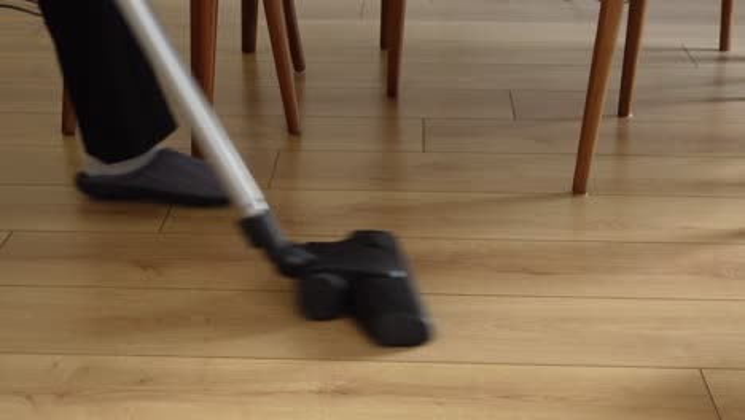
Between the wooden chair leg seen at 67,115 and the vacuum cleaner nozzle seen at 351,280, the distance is 0.95 metres.
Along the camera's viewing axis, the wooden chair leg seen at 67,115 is 3.22 metres out.
